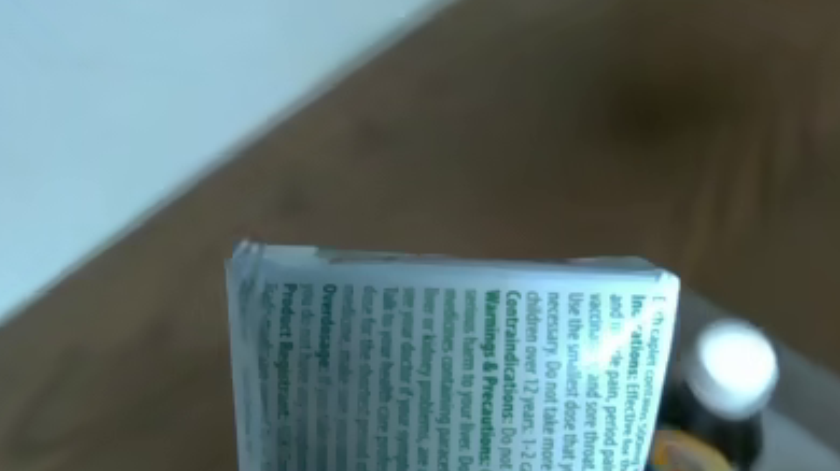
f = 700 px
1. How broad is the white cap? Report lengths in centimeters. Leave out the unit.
3.2
